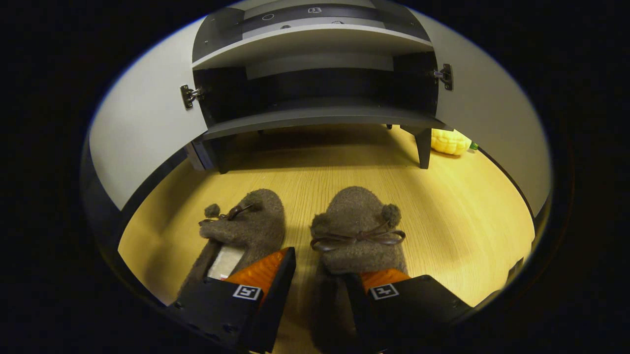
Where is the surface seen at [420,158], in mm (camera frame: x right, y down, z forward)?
(215, -52, 271)

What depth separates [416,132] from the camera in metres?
0.247

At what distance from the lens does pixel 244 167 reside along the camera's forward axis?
1.157 ft

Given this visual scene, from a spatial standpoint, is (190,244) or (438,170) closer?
(190,244)

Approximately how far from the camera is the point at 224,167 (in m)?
0.344

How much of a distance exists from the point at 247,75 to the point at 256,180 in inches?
17.60

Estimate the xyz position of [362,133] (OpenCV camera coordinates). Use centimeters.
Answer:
(13.5, -15.7, 43.2)

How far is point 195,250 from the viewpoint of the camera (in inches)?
6.88

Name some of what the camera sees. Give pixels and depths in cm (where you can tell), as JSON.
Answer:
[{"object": "shoe cabinet", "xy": [320, 115], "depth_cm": 23.5}, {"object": "pale wooden floor", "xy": [457, 206]}]

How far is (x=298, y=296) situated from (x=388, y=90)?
2.035 feet

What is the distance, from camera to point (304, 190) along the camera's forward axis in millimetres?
265

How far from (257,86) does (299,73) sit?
161mm

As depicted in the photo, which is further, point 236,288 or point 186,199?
point 186,199

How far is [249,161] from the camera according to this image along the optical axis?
373 millimetres

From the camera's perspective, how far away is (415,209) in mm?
201

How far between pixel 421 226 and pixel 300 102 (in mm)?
410

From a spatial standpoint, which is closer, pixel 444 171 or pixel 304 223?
pixel 304 223

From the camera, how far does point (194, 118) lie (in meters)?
0.220
